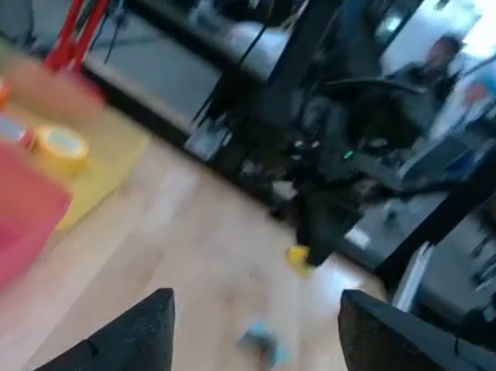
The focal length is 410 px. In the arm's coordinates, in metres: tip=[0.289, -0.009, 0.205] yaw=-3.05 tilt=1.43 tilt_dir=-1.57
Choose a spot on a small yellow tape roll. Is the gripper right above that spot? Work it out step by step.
Small yellow tape roll: at (63, 150)
Where the gripper would land: below the image
Offset right in the image ≈ -0.120 m
Offset up in the image ≈ 0.374 m
Image right, in the arm's axes = (cos(yaw), sin(yaw)) = (cos(-3.05), sin(-3.05)) = (-0.996, -0.091)
Image up, in the arm's axes = (-sin(yaw), cos(yaw)) = (0.091, -0.996)
Move = offset right × image right + offset up × image up = -0.120 × (-0.996, -0.091) + 0.374 × (0.091, -0.996) = (0.154, -0.362) m
Target = tip + move = (0.289, -0.009) + (0.154, -0.362) = (0.443, -0.371) m
Length of the move = √(0.154² + (-0.362)²) = 0.393 m
Lined up (within 0.02 m)? 0.393 ≥ 0.02, so no
